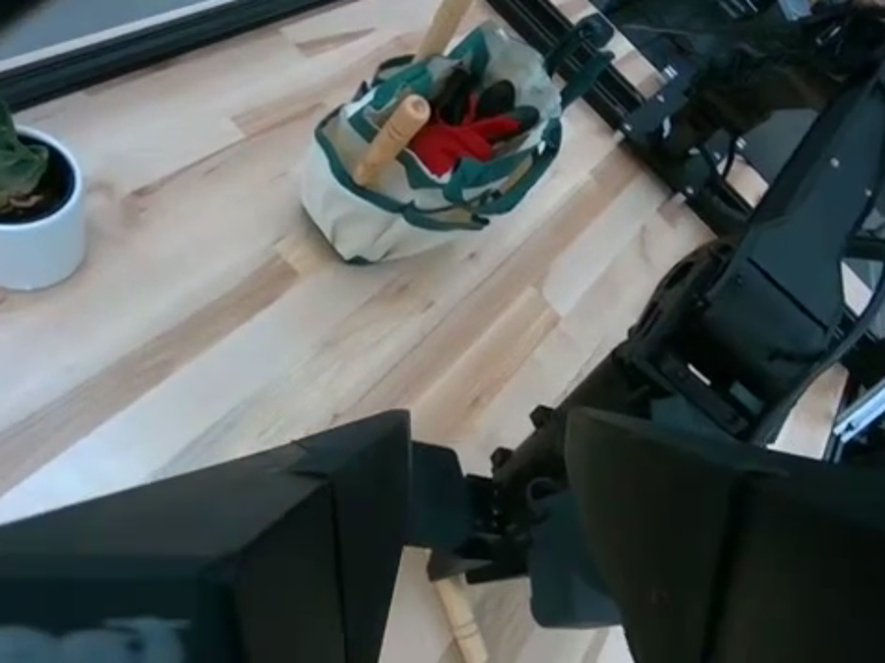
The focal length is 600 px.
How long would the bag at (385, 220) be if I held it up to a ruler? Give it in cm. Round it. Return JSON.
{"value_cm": 25}

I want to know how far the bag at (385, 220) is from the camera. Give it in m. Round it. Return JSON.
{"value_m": 0.43}

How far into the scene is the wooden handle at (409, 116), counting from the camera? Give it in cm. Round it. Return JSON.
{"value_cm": 33}

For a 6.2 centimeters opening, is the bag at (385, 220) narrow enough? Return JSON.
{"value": false}

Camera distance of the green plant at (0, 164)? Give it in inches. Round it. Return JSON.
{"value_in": 13}

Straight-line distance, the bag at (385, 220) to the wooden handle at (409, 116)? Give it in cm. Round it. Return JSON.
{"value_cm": 11}

